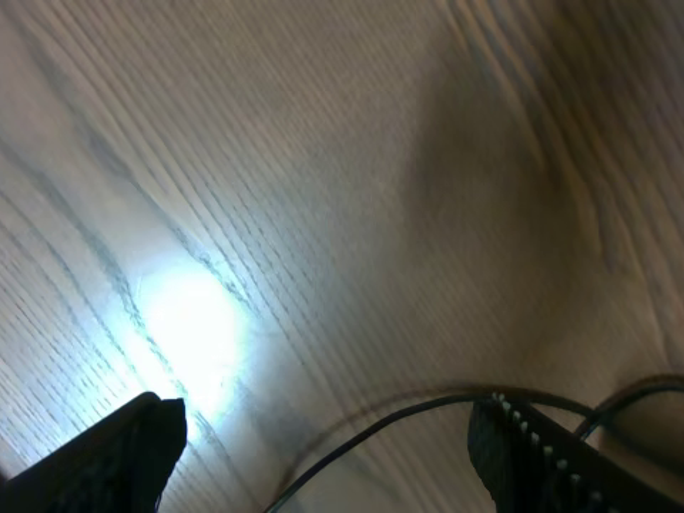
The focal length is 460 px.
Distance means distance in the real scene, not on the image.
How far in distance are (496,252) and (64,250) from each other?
9.97 inches

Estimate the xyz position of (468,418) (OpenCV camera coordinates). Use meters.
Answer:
(0.077, 0.099, 0.285)

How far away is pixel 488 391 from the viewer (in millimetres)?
283

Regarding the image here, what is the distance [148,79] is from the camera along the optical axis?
0.253 meters

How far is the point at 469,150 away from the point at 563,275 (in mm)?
92

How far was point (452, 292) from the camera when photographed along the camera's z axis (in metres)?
0.273

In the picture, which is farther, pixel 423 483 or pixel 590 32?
pixel 423 483

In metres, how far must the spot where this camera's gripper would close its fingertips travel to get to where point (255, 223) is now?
0.185

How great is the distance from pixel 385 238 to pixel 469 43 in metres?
0.115

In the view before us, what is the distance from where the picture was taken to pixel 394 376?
11.06 inches

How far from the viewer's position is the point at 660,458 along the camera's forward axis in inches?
11.43

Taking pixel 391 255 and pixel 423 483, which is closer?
pixel 391 255

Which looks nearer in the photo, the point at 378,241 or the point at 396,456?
the point at 378,241

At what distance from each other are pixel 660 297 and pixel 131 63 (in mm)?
331

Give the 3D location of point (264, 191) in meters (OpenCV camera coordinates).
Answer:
(-0.045, -0.037, 0.263)

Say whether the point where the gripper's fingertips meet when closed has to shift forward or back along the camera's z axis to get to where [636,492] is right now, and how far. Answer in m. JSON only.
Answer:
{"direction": "back", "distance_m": 0.035}

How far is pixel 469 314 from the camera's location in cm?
27.5

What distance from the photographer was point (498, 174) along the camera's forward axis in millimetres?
263

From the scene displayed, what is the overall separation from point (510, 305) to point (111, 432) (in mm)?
243

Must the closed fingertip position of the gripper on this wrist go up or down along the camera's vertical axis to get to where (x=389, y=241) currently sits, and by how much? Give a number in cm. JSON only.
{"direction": "up", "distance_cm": 4.2}

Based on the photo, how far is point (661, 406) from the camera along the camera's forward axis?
0.936 ft

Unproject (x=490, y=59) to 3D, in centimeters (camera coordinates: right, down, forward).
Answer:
(8.1, -10.7, 25.4)

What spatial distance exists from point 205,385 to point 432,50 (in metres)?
0.234

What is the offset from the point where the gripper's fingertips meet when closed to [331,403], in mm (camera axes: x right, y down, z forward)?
(-3, 57, 188)

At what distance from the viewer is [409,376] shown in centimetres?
28.1
